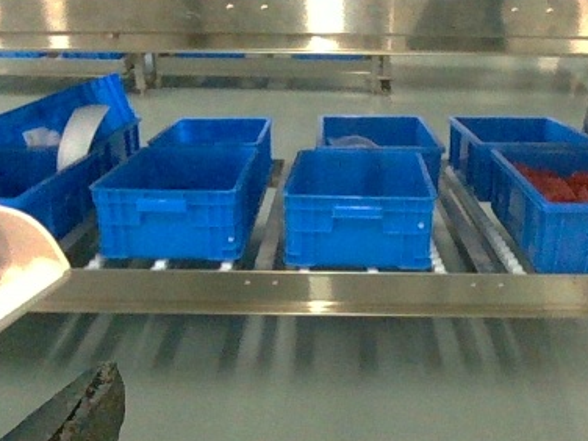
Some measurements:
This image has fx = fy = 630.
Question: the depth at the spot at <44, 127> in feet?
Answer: 5.7 feet

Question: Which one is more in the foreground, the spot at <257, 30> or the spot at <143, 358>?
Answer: The spot at <257, 30>

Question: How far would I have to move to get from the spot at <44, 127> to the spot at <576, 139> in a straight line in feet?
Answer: 4.9 feet

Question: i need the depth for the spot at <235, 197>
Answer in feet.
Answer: 4.3 feet

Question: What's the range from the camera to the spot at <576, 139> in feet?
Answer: 5.9 feet

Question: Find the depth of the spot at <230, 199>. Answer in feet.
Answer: 4.3 feet

